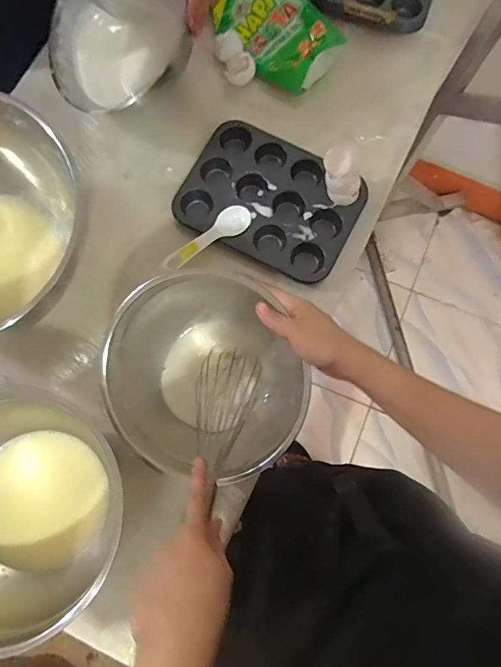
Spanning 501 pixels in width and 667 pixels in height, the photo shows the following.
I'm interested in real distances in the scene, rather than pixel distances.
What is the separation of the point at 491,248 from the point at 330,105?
952 millimetres

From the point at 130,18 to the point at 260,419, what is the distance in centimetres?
62.0

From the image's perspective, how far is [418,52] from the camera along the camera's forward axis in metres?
0.75

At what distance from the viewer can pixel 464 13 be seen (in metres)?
0.81

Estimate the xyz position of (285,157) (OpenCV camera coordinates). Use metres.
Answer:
(0.051, -0.264, 0.688)

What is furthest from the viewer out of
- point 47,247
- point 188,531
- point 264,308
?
point 47,247

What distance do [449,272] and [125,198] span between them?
1.09 metres

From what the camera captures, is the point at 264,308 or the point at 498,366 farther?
the point at 498,366

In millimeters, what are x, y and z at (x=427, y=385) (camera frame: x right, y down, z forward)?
(161, 48, 412)

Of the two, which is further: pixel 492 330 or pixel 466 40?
pixel 492 330

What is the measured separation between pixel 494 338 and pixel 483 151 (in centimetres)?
54.2

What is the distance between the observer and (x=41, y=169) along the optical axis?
1.849ft

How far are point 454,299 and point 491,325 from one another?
0.14 metres

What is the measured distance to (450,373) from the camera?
1.36 metres

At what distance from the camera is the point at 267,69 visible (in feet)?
2.33

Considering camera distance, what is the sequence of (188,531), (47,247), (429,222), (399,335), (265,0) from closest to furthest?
(188,531) → (47,247) → (265,0) → (399,335) → (429,222)

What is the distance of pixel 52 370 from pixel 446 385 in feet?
3.73

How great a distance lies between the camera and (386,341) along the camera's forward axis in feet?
4.62

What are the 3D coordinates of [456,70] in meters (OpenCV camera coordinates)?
(0.387, -0.495, 0.882)

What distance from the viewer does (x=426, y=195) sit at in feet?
4.43

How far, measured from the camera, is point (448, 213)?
57.92 inches

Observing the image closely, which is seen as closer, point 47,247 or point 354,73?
point 47,247

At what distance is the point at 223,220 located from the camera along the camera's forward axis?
25.41 inches
